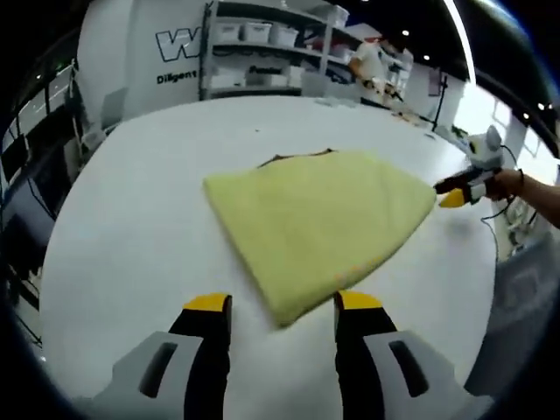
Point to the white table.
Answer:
(122, 227)

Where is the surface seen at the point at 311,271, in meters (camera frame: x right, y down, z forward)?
(0.025, 0.055, 0.159)

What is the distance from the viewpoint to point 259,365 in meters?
0.096

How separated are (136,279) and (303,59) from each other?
328.0 cm

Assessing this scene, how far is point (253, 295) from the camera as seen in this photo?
0.139 metres

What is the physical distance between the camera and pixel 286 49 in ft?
5.304

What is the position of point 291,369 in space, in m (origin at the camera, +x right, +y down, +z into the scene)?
(0.005, 0.113, 0.095)

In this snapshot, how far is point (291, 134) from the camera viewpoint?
1.380 ft

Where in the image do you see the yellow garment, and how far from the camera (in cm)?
(313,223), 20.2 cm

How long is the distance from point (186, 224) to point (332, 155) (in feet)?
0.920

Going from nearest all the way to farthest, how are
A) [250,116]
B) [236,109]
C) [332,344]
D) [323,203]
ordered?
[332,344], [323,203], [250,116], [236,109]

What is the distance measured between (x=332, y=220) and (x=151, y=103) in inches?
101.67

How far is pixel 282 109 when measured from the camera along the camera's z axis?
640mm

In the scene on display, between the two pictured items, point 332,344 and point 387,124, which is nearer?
point 332,344

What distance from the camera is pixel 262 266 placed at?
157 millimetres

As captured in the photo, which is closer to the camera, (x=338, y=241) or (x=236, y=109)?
(x=338, y=241)

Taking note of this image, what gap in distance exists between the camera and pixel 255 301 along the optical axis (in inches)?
5.32

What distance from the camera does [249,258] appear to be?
16.1 cm

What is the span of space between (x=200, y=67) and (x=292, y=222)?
2605mm
